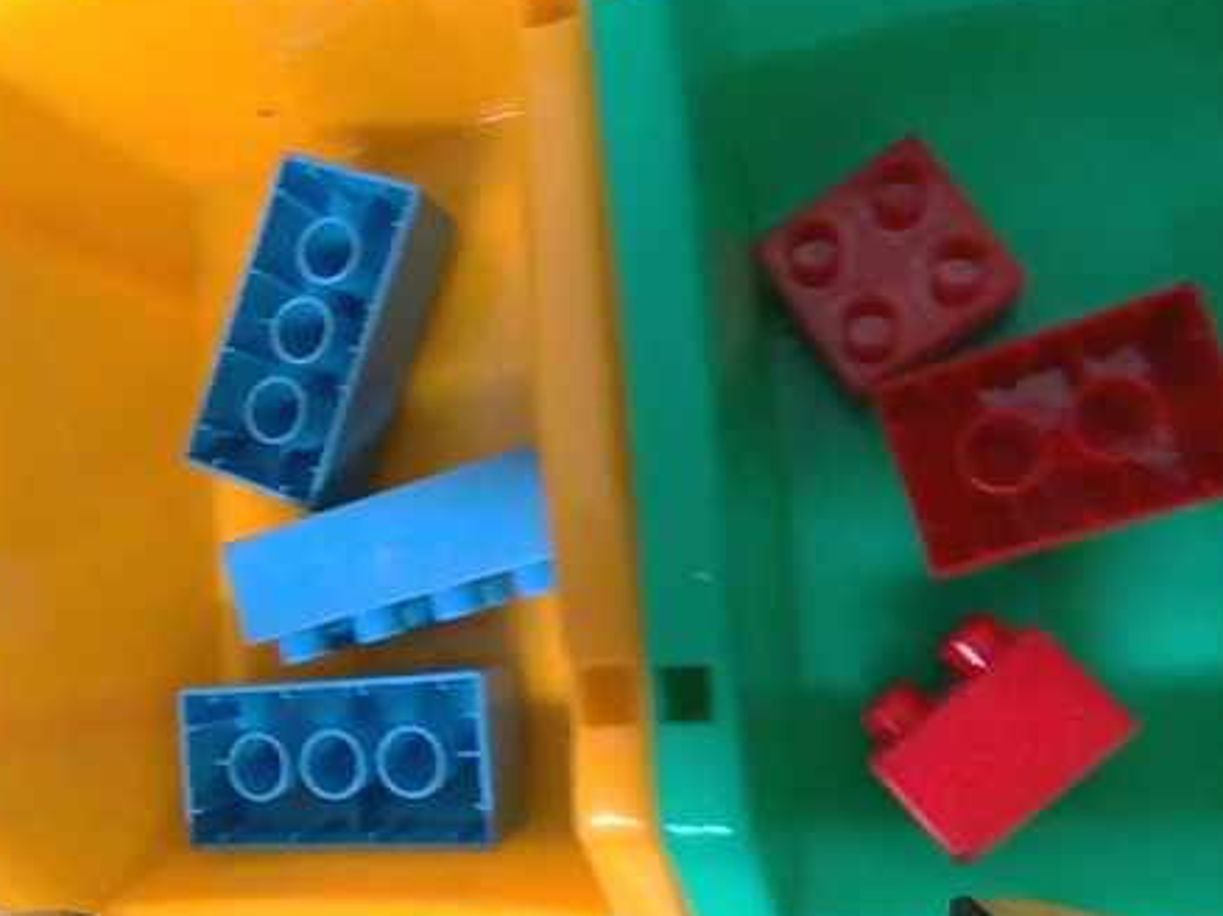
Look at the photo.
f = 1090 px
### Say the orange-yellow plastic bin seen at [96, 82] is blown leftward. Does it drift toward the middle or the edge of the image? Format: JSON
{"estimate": "the edge"}

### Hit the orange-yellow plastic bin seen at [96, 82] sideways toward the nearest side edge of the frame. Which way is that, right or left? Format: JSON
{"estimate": "left"}

